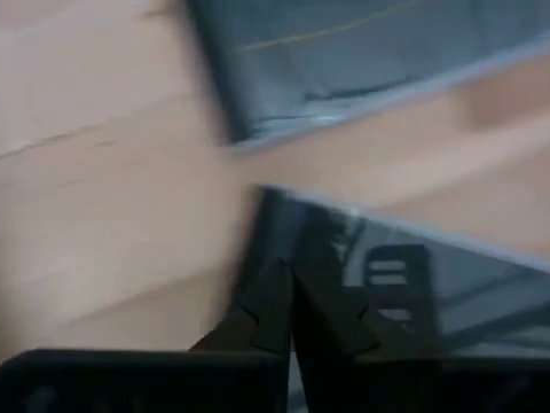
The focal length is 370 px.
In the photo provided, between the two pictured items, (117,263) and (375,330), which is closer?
(375,330)

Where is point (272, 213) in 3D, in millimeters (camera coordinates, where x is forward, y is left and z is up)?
(137, 1, -3)

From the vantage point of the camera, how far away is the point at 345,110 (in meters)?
0.140

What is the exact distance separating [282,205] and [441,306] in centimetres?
6.9

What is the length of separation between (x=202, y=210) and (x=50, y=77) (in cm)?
7.6

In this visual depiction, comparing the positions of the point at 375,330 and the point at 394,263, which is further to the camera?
the point at 394,263

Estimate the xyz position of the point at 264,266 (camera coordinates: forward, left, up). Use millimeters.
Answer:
(136, 4, -22)

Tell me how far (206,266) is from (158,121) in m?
0.057

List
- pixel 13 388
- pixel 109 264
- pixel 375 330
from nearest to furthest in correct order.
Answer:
pixel 13 388
pixel 375 330
pixel 109 264

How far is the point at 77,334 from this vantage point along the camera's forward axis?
0.429ft

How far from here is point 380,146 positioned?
0.141m

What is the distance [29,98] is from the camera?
0.433ft

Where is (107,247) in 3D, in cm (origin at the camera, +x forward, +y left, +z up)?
(13.3, 6.2, -1.5)

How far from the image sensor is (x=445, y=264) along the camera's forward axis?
141 mm

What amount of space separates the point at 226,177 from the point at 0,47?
0.099 meters

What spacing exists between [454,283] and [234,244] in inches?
3.23

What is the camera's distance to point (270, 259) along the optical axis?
0.136 meters

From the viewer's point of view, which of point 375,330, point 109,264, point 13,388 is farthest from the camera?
point 109,264

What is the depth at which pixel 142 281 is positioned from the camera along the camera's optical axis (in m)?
0.133

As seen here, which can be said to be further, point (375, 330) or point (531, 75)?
point (531, 75)

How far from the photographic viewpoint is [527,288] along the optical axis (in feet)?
0.469

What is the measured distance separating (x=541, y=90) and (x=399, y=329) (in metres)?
0.128

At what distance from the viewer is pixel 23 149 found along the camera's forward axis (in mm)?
131
